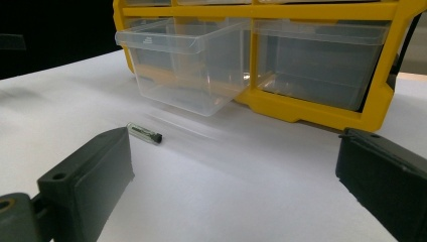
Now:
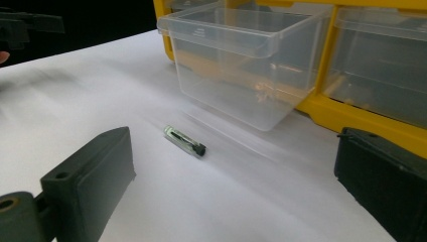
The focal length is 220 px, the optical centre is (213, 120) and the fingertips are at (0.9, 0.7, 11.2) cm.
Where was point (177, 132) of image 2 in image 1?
[137, 126]
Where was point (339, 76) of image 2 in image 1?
[271, 74]
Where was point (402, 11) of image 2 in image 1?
[294, 20]
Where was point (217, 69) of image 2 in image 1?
[172, 76]
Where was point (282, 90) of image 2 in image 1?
[222, 86]
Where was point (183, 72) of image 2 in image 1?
[145, 81]
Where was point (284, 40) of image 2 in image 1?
[210, 41]
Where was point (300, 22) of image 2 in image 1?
[223, 29]
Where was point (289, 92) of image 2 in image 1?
[228, 87]
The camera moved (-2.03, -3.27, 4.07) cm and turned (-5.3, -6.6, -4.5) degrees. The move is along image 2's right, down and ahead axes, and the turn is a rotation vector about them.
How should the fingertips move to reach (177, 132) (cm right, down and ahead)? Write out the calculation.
Match in image 1: (137, 126)
Lens distortion: small
Corrected for the turn = (137, 126) rotated by (5.3, 6.6, 4.5) degrees = (165, 101)
Shift in y = 101 - 132 = -31 px
Pixels from centre = 101 - 120 = -19 px
Depth = (focal length * move down - pixels from centre * move ahead) / shift = (220 * (-3.27) - (-19) * 4.07) / (-31) = (-719.4 - (-77.33)) / (-31) = -642.07 / (-31) = 20.7 cm
Right of the camera = (x - centre x) * depth / focal length = (177 - 213) * 20.7 / 220 = -3.4 cm
Down from the camera = (y - centre y) * depth / focal length = (132 - 120) * 20.7 / 220 = 1.1 cm
Offset = (right, down, depth) - fingertips = (-3.4, 1.1, 20.7) - (0.9, 0.7, 11.2) = (-4.3, 0.4, 9.5) cm
Between the fingers? no
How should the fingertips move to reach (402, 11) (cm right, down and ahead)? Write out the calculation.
Match in image 1: (294, 20)
Lens distortion: small
Corrected for the turn = (294, 20) rotated by (5.3, 6.6, 4.5) degrees = (339, -4)
Shift in x = 339 - 402 = -63 px
Pixels from centre = 339 - 213 = 126 px
Depth = (focal length * move right - pixels from centre * move ahead) / shift = (220 * (-2.03) - 126 * 4.07) / (-63) = (-446.6 - 512.82) / (-63) = -959.42 / (-63) = 15.2 cm
Right of the camera ~ 13.2 cm
Down from the camera ~ -7.6 cm
Offset = (right, down, depth) - fingertips = (13.2, -7.6, 15.2) - (0.9, 0.7, 11.2) = (12.3, -8.3, 4.0) cm
Between the fingers? no
